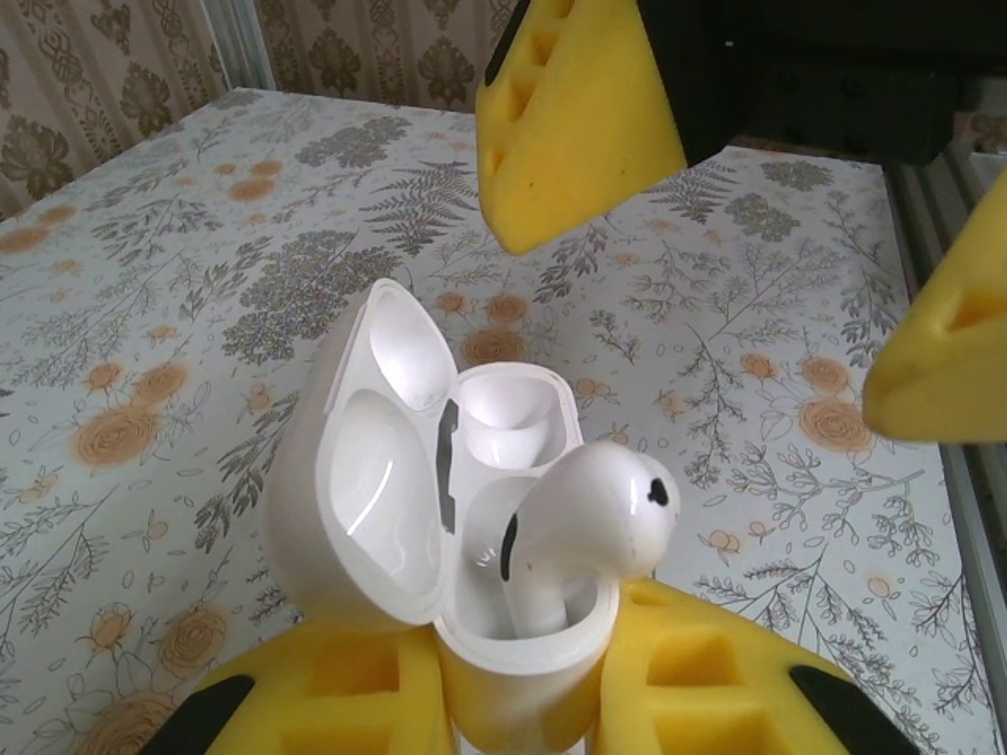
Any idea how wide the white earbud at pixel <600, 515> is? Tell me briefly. About 13 mm.
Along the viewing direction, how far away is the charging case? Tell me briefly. I'd say 76 mm.
